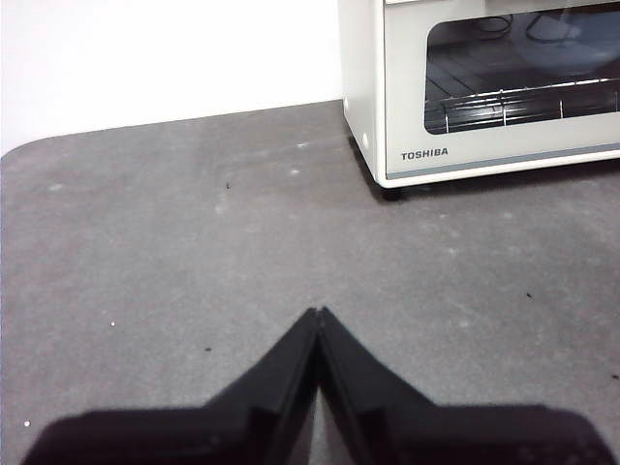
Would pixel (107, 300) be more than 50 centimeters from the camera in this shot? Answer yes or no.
no
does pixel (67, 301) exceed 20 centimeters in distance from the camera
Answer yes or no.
yes
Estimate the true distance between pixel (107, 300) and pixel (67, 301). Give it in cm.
3.1
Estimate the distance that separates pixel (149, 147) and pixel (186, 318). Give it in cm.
36.2
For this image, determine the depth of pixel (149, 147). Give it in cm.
59.4
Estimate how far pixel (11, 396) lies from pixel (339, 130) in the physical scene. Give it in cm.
45.4
